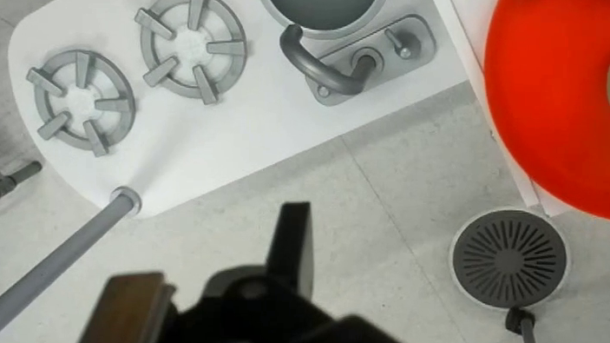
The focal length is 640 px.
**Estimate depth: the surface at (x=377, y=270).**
Roughly 137.0 cm.

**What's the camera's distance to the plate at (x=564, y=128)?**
It's about 34.7 cm away.

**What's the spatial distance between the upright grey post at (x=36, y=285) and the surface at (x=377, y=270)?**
Roughly 80.4 cm.

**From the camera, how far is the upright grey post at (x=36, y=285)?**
Somewhere near 70.0 cm.

